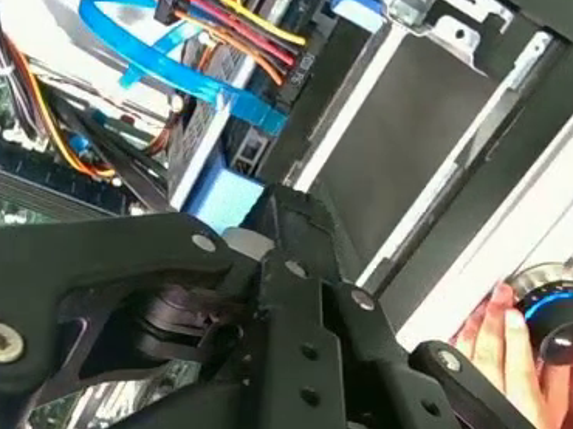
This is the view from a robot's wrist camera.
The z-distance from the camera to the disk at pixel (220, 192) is 22.9 cm.
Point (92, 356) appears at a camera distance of 10.1 cm.
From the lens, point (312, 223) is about 15.1 cm away.
